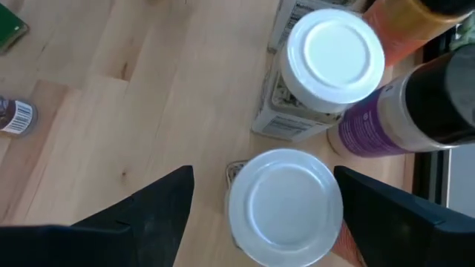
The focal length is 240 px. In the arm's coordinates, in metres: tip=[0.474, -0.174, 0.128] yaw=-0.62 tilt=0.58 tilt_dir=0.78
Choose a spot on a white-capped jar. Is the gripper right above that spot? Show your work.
White-capped jar: at (286, 204)
Where the gripper would land: (265, 174)
Gap right in the image: about 0.003 m
Gap up in the image: about -0.011 m
Image right, in the arm's axes = (cos(yaw), sin(yaw)) = (cos(-0.62), sin(-0.62)) = (0.814, -0.581)
Image up, in the arm's axes = (-sin(yaw), cos(yaw)) = (0.581, 0.814)
Move = gap right * image right + gap up * image up = 0.003 * (0.814, -0.581) + (-0.011) * (0.581, 0.814) = (-0.004, -0.011) m
Goal = tip + move = (0.474, -0.174) + (-0.004, -0.011) = (0.470, -0.185) m
Distance to move = sqrt((-0.004)^2 + (-0.011)^2) = 0.012 m
Lined up (within 0.02 m)? 0.012 < 0.02, so yes
